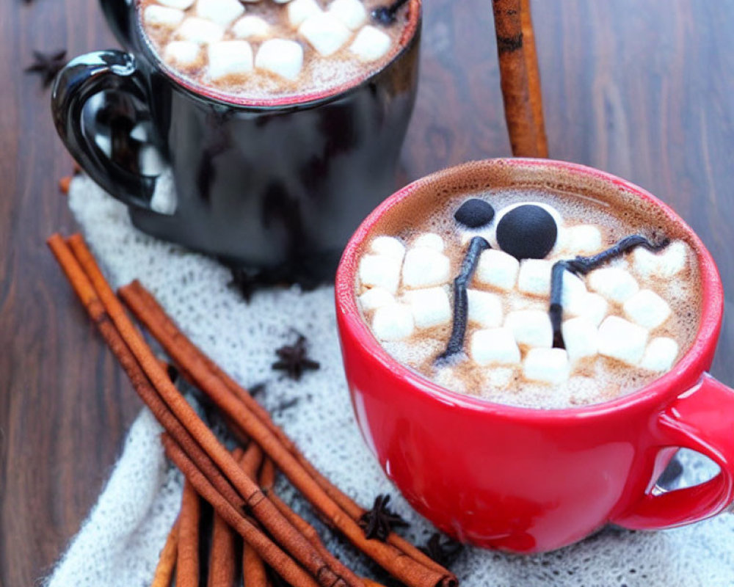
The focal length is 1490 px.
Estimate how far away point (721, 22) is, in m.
0.57
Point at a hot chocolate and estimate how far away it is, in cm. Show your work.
Position in the image: (529, 293)
Edges: (359, 278), (699, 304)
Span in the image = √((699 − 359)² + (304 − 278)²) = 341 px
Physical span ≈ 9.3 cm
Depth = focal length × physical span ÷ span in the image = 1490 × 9.3 ÷ 341 = 40.6 cm
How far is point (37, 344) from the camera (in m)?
0.49
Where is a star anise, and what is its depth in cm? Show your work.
Position in the image: (380, 519)
Edges: (368, 538), (389, 495)
Span in the image = √((389 − 368)² + (538 − 495)²) = 48 px
Physical span ≈ 1.4 cm
Depth = focal length × physical span ÷ span in the image = 1490 × 1.4 ÷ 48 = 43.5 cm
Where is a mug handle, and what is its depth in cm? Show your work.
Position in the image: (73, 124)
Edges: (85, 55), (123, 202)
Span in the image = √((123 − 85)² + (202 − 55)²) = 152 px
Physical span ≈ 4.8 cm
Depth = focal length × physical span ÷ span in the image = 1490 × 4.8 ÷ 152 = 47.1 cm
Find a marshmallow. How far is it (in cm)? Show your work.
Position in the image: (660, 260)
Edges: (632, 265), (687, 255)
Span in the image = √((687 − 632)² + (265 − 255)²) = 56 px
Physical span ≈ 1.5 cm
Depth = focal length × physical span ÷ span in the image = 1490 × 1.5 ÷ 56 = 39.9 cm
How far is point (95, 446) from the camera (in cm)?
46.8
